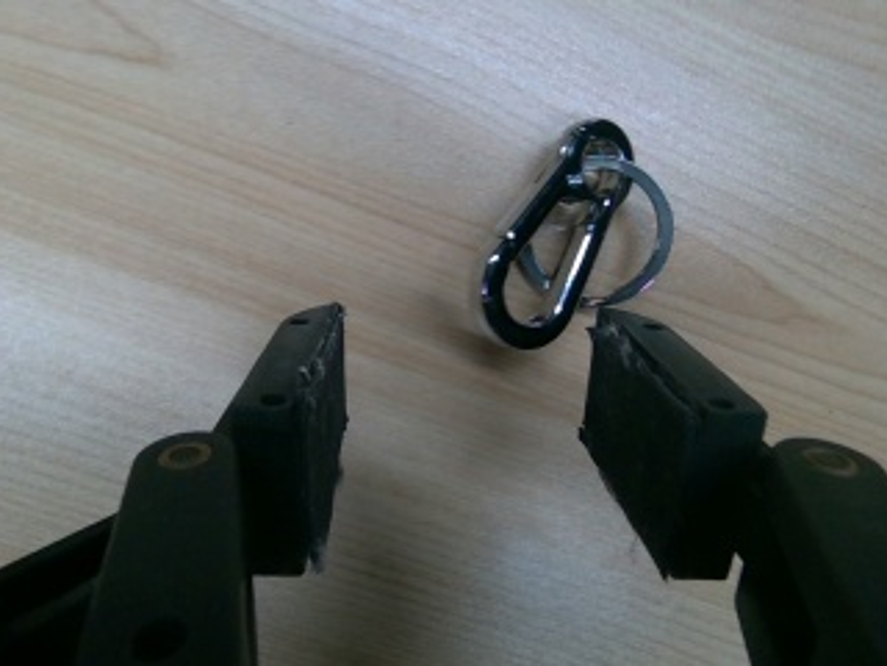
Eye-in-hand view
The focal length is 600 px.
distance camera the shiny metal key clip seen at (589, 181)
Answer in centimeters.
About 11.8 cm
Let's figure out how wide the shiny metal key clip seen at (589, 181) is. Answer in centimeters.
About 4.3 cm
